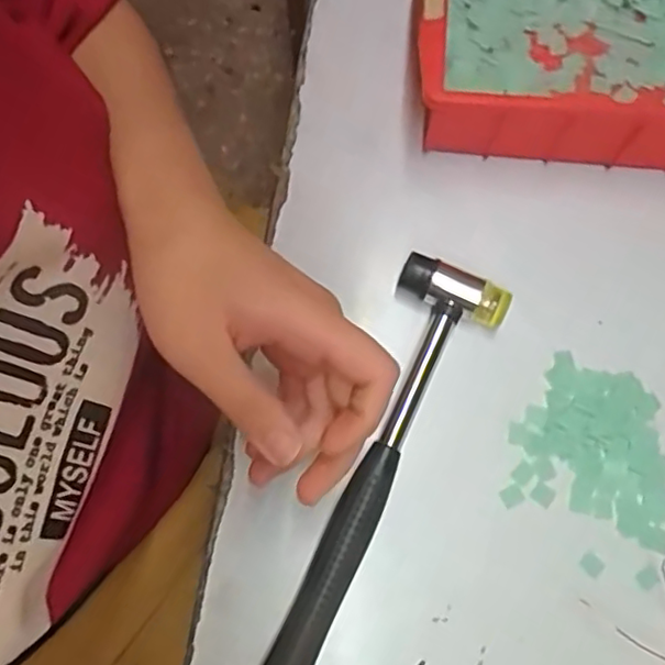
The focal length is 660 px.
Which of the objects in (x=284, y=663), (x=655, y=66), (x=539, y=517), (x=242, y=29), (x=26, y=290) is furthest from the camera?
(x=242, y=29)

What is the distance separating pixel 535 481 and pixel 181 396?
8.80 inches

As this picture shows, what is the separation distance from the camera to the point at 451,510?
1.140 feet

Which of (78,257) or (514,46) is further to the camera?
(514,46)

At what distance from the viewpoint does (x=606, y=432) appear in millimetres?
352

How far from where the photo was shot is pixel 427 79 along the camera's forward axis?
338mm

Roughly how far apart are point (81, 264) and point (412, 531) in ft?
0.691

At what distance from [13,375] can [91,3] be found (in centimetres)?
19.3

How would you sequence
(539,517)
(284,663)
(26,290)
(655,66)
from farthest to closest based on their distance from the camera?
(655,66), (539,517), (284,663), (26,290)

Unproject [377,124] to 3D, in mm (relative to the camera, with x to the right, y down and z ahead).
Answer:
(28, -128, 412)

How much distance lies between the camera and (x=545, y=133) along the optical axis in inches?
14.29

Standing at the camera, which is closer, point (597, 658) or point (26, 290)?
point (26, 290)

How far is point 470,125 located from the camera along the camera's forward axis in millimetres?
357

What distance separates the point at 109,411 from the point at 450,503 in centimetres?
17.9

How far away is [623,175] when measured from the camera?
0.392 meters

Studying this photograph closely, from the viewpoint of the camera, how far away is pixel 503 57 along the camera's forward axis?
40.2 centimetres

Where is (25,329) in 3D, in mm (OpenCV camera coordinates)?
(-115, -1, 252)

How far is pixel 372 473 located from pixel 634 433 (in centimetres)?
14.6

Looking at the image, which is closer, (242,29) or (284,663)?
(284,663)

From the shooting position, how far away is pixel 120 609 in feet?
1.477

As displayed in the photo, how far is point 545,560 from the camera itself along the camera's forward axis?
1.116 feet

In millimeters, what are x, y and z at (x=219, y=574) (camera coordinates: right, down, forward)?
(-58, 125, 340)

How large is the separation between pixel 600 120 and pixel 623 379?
0.139m
